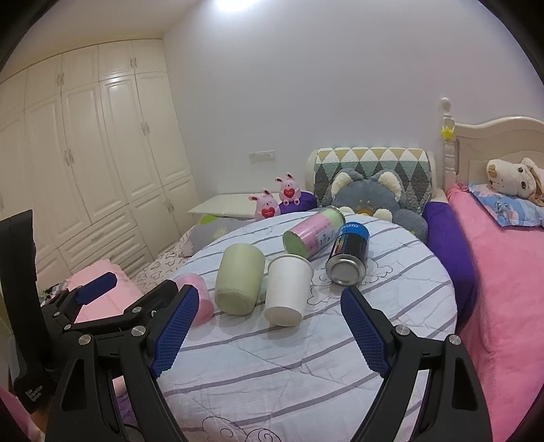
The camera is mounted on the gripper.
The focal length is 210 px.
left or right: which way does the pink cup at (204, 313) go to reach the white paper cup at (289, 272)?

right

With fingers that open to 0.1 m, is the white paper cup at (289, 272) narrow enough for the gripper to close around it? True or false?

true

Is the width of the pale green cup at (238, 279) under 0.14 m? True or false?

true

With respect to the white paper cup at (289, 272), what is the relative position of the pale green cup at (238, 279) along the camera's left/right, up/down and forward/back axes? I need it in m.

0.072 m left, 0.013 m down and 0.008 m forward

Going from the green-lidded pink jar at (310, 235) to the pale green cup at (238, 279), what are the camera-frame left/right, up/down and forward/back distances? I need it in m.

0.119 m left, 0.063 m down and 0.082 m back

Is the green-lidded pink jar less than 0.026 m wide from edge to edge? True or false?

false

